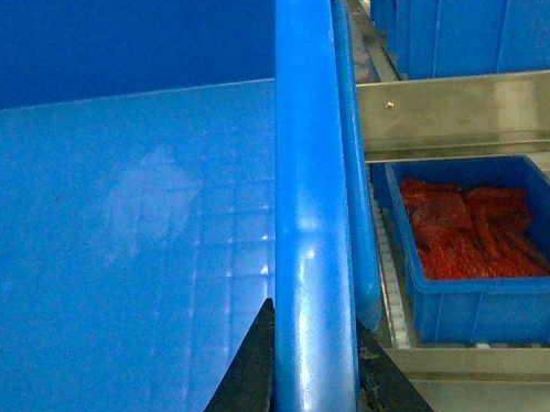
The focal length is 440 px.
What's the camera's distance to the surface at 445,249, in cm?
97.6 cm
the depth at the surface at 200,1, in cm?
26.2 cm
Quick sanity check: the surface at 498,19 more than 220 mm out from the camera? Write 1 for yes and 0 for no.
1
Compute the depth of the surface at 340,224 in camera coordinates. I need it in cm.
9.2 cm
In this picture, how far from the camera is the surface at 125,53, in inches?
11.4 in
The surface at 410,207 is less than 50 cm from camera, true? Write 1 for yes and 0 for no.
0
